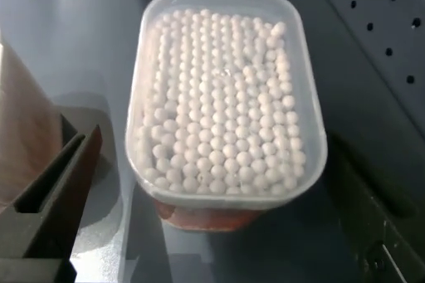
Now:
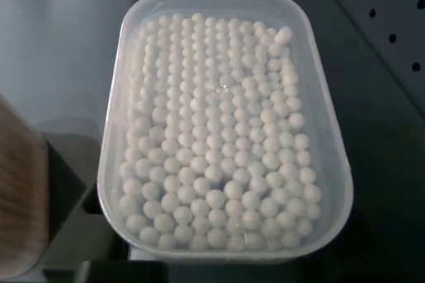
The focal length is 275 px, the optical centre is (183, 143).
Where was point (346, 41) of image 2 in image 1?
[332, 29]
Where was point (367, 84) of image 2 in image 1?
[348, 67]
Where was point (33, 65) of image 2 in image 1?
[46, 46]
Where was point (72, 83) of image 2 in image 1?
[82, 62]
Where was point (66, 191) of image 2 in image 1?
hidden
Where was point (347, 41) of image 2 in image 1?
[332, 28]
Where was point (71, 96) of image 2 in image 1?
[82, 74]
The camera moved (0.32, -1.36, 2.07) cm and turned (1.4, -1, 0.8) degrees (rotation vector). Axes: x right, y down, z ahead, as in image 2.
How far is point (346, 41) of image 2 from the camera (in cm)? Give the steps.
Match in image 1: (332, 29)
Lens distortion: small
Without the rotation = (332, 29) rotated by (-1.4, 1, -0.8) degrees = (335, 34)
Parallax in x = 335 − 346 = -11 px
Pixels from centre = 335 − 183 = 152 px
Depth = (focal length × move right − pixels from centre × move ahead) ÷ parallax = (275 × 0.32 − 152 × 2.07) ÷ (-11) = (88 − 314.64) ÷ (-11) = -226.64 ÷ (-11) = 20.6 cm
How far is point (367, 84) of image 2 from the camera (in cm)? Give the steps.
Match in image 1: (348, 67)
Lens distortion: small
Without the rotation = (348, 67) rotated by (-1.4, 1, -0.8) degrees = (352, 71)
Parallax in x = 352 − 367 = -15 px
Pixels from centre = 352 − 183 = 169 px
Depth = (focal length × move right − pixels from centre × move ahead) ÷ parallax = (275 × 0.32 − 169 × 2.07) ÷ (-15) = (88 − 349.83) ÷ (-15) = -261.83 ÷ (-15) = 17.5 cm
